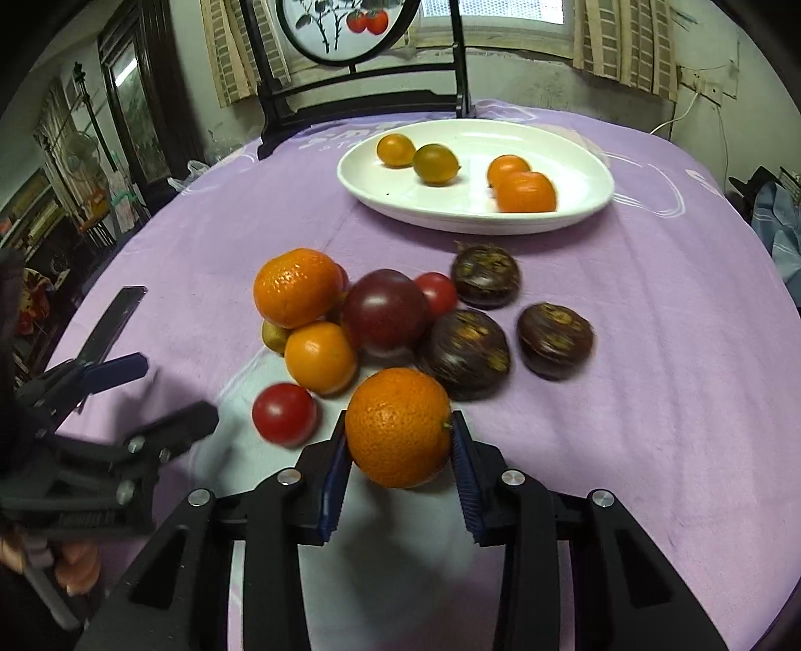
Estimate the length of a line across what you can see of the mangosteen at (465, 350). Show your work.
True size: about 4.0 cm
Edge pixels: (435, 322), (500, 384)
Apparent size = sqrt((500 - 435)^2 + (384 - 322)^2) = 90 px
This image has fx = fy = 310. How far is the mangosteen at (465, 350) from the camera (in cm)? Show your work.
Depth = focal length * true size / apparent size = 310 * 4.0 / 90 = 13.8 cm
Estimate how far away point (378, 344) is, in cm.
13.0
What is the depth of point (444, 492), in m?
0.118
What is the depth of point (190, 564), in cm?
4.0
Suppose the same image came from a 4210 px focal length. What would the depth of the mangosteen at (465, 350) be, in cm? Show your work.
Depth = focal length * true size / apparent size = 4210 * 4.0 / 90 = 187.1 cm
